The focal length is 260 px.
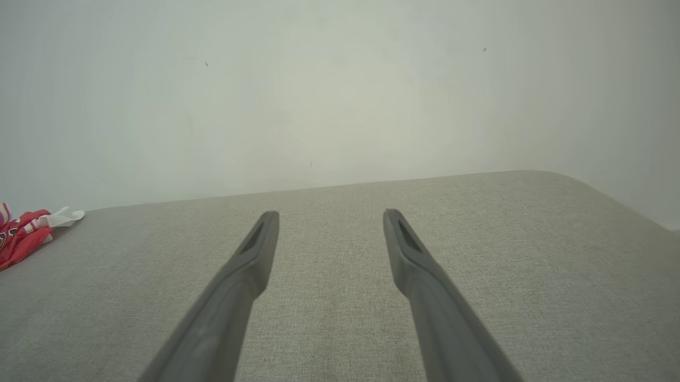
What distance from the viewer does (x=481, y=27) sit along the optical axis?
493 millimetres

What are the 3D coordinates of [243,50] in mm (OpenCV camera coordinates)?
(-207, -335, 538)

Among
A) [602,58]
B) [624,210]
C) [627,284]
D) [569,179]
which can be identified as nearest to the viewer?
[627,284]

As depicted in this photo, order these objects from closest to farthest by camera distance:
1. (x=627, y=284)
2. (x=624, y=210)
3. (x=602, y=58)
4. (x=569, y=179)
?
(x=627, y=284), (x=624, y=210), (x=569, y=179), (x=602, y=58)

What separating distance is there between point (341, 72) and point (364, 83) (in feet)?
0.18

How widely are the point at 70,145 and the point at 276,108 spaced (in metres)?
0.56

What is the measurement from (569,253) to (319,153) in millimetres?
503

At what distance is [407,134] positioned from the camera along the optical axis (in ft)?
1.96

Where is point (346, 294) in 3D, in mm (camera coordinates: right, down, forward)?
(4, 78, 243)

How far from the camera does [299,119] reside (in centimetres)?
59.5

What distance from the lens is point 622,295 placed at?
208 millimetres

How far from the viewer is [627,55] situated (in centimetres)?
48.7

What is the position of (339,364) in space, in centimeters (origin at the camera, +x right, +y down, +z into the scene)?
(-0.3, 11.4, 19.1)

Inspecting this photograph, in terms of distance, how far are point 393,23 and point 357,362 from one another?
577mm

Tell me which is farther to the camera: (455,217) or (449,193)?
(449,193)

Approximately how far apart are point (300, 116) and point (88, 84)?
0.51 meters

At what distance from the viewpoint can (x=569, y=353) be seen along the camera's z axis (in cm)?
17.7

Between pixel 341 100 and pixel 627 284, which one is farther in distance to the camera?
pixel 341 100

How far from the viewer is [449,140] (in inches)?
23.47

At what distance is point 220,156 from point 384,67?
1.431 ft

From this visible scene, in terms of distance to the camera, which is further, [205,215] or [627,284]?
[205,215]

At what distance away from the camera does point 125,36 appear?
0.53 metres

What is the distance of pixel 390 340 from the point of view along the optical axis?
0.20 meters
